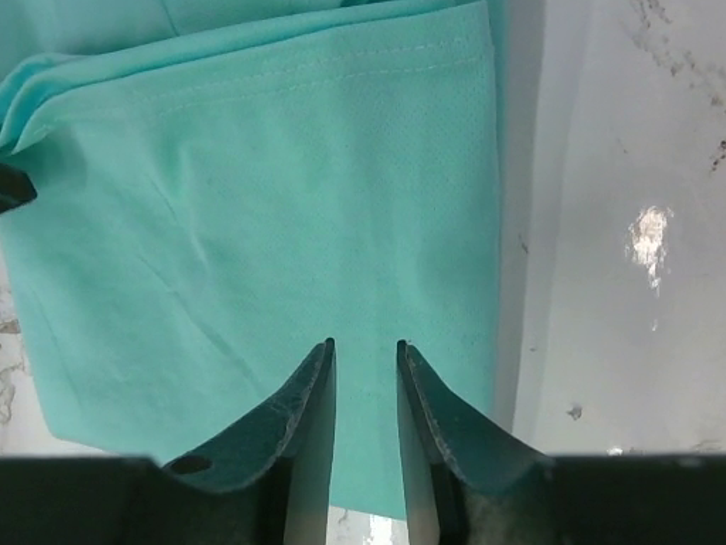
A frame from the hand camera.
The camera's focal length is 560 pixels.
**depth from camera for point (570, 453)**
~20.1cm

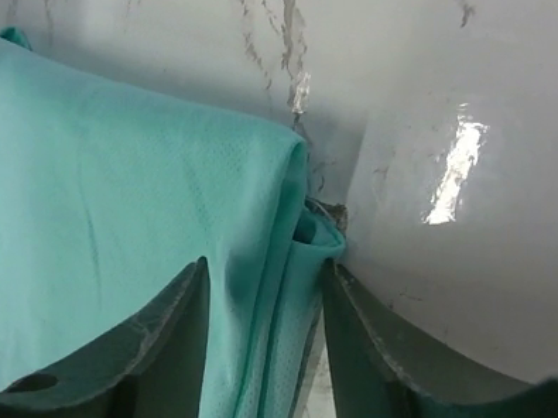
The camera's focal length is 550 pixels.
**depth from camera for point (38, 51)**
~25.1cm

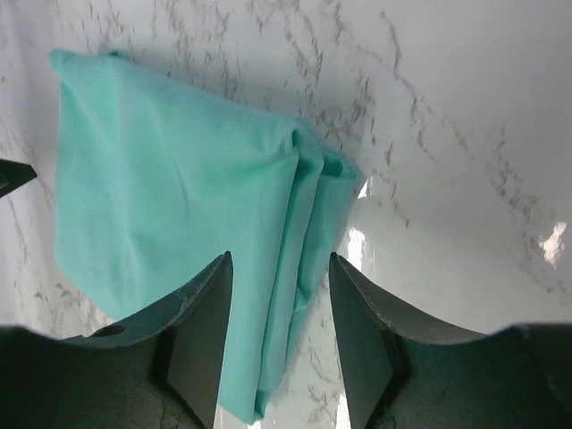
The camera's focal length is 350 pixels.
**depth from camera for point (462, 243)**
~15.7cm

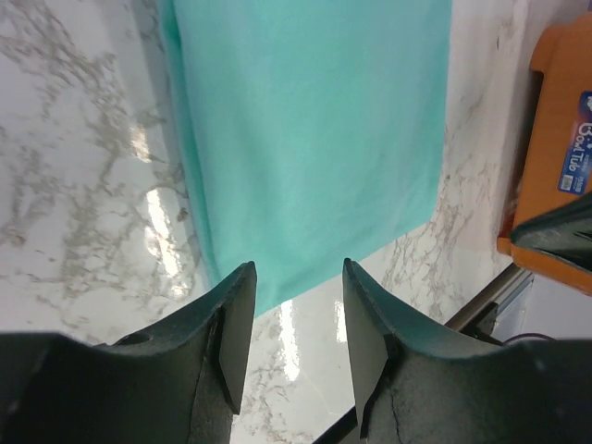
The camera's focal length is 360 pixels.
**depth from camera for point (193, 206)**
~19.9cm

